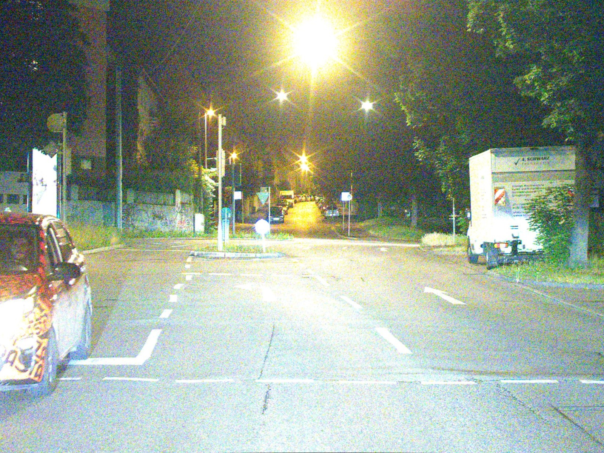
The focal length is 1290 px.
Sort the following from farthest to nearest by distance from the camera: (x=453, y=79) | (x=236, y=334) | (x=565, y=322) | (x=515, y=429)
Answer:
(x=453, y=79)
(x=565, y=322)
(x=236, y=334)
(x=515, y=429)

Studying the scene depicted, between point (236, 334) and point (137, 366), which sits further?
point (236, 334)

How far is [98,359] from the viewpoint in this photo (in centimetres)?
1306

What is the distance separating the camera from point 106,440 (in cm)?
855

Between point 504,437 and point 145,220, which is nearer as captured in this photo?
point 504,437

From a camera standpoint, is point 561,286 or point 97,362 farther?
point 561,286

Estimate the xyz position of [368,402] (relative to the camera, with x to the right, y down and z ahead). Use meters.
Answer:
(0.53, 1.40, 10.33)

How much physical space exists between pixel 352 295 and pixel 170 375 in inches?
444

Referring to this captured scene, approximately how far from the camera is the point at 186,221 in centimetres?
7290

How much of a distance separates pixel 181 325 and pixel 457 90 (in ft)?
91.0

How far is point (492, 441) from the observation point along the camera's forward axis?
8.66 meters

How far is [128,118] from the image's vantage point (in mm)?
68887

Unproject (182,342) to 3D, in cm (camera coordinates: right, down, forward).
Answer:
(-136, 131, 1481)

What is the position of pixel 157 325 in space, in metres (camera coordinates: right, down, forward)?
(-1.87, 1.28, 16.79)

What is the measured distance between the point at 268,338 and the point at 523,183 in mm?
17317

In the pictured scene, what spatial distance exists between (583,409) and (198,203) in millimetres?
64966

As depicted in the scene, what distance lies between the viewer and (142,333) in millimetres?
15803

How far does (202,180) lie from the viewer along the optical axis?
76.7 metres

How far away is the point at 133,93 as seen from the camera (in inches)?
2725

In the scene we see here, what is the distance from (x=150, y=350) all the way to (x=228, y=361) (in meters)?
1.24

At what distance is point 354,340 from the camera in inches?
605

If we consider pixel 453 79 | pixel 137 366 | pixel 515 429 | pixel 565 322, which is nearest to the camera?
pixel 515 429

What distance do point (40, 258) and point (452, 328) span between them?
6.57m
